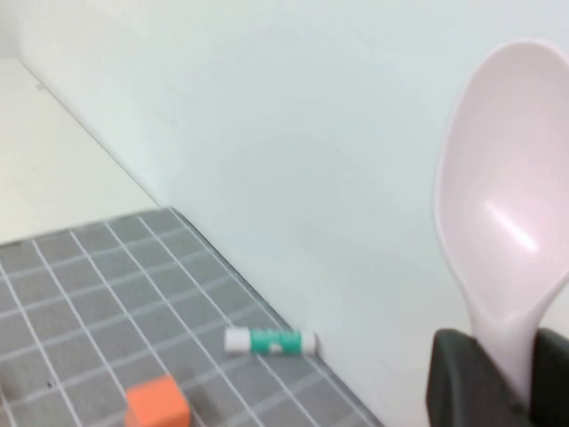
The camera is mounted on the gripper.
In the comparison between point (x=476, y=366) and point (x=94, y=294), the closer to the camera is point (x=476, y=366).
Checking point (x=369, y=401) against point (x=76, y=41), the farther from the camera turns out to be point (x=76, y=41).
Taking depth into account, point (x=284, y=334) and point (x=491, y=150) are 0.403 m apart.
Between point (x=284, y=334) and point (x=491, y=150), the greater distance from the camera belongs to point (x=284, y=334).
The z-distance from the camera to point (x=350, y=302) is 0.467 m.
